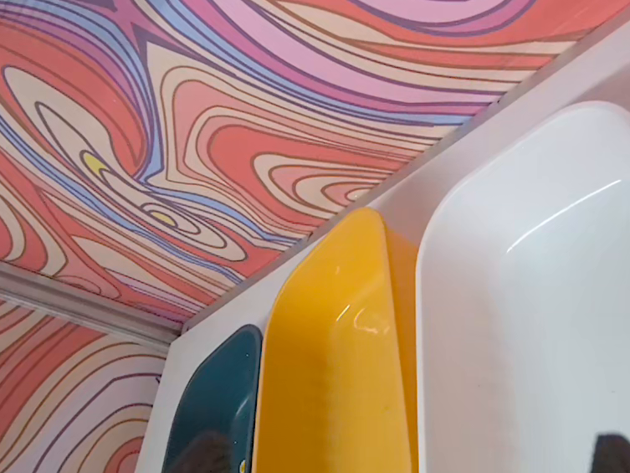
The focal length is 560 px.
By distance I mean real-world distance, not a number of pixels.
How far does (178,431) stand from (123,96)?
12.32 inches

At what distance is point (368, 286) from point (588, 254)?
0.221 meters

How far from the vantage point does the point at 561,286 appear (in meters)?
0.333

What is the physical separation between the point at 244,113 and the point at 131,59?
0.365ft

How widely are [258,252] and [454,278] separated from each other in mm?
445

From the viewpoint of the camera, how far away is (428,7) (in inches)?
16.85

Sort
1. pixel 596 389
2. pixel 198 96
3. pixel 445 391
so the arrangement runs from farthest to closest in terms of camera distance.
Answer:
pixel 198 96
pixel 445 391
pixel 596 389

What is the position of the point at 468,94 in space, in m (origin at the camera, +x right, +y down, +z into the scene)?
(0.141, -0.123, 0.491)

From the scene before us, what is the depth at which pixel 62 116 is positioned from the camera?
624mm

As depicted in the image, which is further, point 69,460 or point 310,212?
point 69,460

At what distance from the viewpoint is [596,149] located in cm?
30.1

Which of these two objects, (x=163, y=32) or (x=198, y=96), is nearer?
(x=163, y=32)

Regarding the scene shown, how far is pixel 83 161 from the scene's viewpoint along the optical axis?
0.679 m

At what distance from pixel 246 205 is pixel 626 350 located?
0.483 m

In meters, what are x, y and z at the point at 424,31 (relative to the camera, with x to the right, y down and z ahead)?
(0.092, -0.161, 0.447)

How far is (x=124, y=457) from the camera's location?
921 mm

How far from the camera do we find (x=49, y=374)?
2.963 feet

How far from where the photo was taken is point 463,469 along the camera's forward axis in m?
0.307

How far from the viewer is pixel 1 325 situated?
35.03 inches

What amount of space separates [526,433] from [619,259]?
4.17 inches

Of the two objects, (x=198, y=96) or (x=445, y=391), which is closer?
(x=445, y=391)

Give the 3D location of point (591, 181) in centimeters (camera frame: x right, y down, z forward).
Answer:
(16.9, -3.1, 32.1)

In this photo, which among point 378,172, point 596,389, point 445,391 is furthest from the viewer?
point 378,172
